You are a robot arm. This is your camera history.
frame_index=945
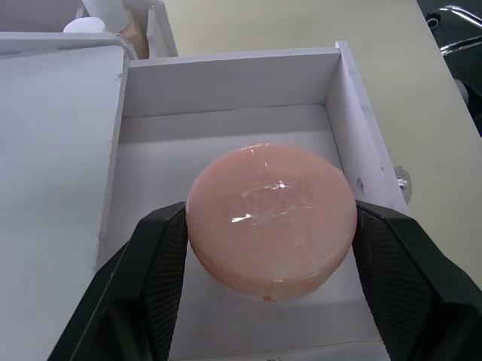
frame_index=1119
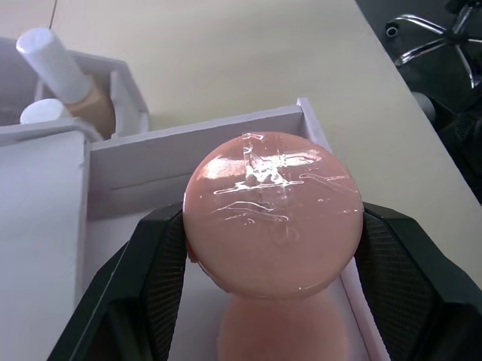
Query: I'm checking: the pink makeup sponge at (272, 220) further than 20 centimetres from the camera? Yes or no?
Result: No.
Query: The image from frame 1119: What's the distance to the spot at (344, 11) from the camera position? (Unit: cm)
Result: 33.6 centimetres.
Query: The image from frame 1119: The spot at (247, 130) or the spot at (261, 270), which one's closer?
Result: The spot at (261, 270).
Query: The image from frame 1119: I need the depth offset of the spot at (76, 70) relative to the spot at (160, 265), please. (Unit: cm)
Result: 12.8 centimetres.
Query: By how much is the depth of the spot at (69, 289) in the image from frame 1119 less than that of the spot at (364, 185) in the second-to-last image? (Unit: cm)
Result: 3.1 centimetres.
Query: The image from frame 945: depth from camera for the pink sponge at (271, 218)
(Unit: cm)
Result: 9.1 centimetres.
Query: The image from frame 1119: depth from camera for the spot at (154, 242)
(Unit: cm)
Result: 7.4 centimetres.
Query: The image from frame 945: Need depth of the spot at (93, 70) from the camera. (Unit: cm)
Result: 13.3 centimetres.
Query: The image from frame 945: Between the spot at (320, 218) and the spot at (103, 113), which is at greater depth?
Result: The spot at (103, 113).
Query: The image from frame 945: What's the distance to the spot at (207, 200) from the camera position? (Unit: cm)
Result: 9.5 centimetres.
